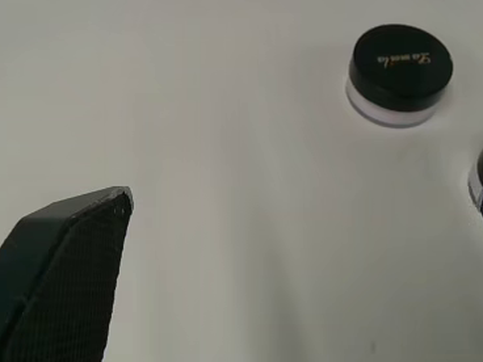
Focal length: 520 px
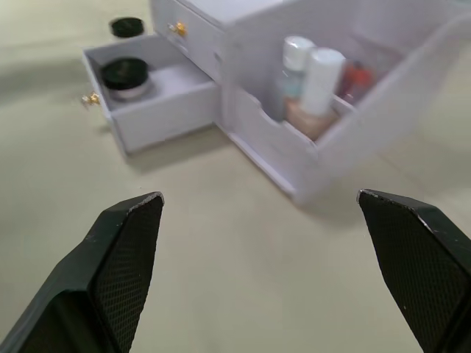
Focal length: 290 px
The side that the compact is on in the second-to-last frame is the right.
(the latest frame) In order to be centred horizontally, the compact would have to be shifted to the right.
